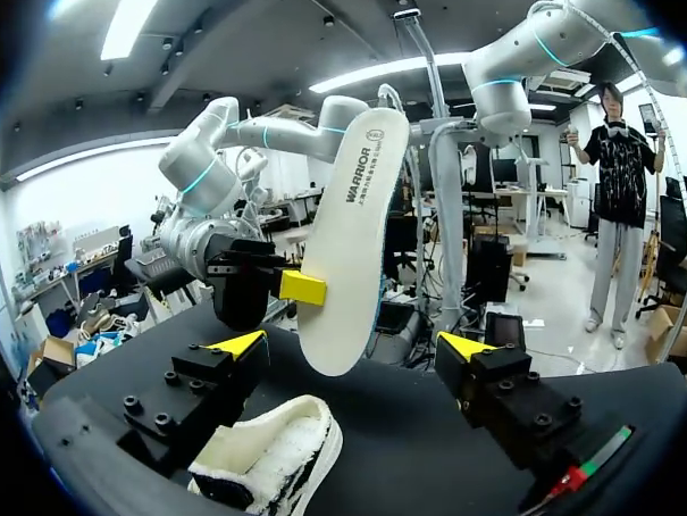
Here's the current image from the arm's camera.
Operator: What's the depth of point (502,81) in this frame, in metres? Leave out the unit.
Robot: 0.295
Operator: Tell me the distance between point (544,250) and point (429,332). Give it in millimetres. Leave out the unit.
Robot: 2386
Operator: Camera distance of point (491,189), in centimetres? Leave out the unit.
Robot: 79.1
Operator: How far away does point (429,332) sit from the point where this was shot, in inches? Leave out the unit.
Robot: 48.3
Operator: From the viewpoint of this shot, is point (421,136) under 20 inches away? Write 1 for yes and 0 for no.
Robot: 0
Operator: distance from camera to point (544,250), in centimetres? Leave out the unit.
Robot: 227.6
